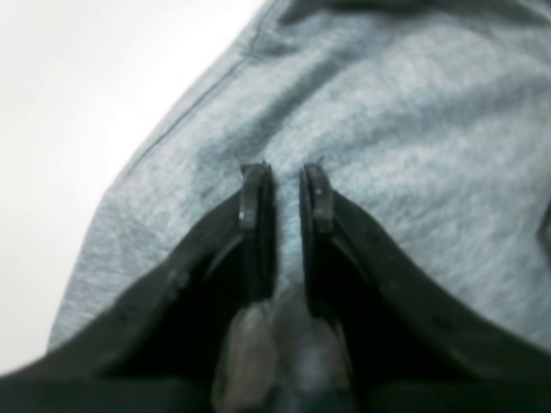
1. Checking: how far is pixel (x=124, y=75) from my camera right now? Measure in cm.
11.9 centimeters
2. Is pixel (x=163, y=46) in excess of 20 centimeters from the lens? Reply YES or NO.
NO
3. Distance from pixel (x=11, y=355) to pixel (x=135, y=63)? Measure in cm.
12.5 centimeters
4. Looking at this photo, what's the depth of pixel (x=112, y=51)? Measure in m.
0.120 meters
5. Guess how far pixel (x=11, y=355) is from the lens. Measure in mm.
126 millimeters
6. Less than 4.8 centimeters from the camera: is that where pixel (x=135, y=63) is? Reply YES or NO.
NO
